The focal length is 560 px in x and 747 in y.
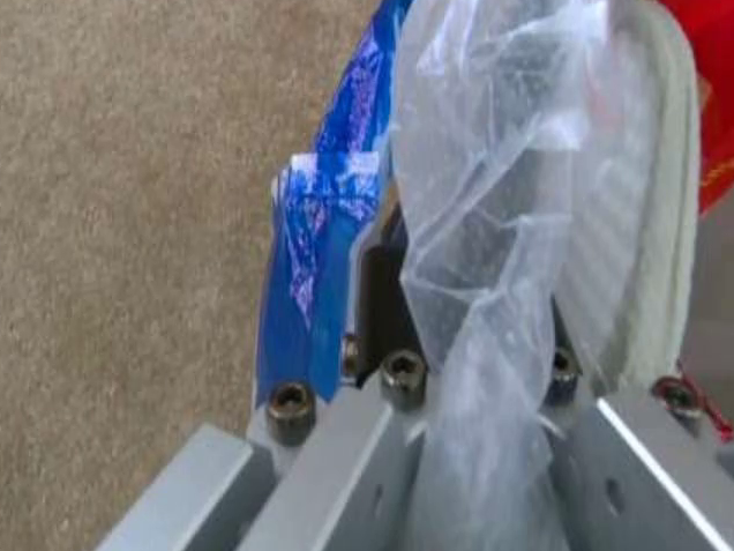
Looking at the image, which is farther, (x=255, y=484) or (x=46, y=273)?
(x=46, y=273)

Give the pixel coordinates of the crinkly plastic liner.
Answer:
(493, 165)

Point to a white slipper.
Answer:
(660,200)

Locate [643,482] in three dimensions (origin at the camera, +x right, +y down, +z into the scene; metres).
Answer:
(0.038, 0.021, 0.077)

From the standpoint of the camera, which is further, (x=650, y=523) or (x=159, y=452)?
(x=159, y=452)

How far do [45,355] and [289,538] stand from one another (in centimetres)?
33.5

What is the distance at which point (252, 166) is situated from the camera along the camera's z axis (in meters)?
0.401

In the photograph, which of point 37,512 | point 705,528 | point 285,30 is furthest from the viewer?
point 285,30

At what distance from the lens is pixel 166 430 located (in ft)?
1.143

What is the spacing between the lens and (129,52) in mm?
410

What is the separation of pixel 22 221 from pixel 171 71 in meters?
0.124

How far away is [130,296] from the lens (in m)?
0.366

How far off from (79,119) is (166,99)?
58mm

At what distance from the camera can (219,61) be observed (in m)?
0.420

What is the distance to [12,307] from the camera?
353mm

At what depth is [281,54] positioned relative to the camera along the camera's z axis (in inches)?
16.86

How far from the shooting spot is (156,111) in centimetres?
40.1

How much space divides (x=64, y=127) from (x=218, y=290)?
13.8 cm

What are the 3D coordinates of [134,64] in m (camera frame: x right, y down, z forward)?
(-0.168, -0.115, 0.408)
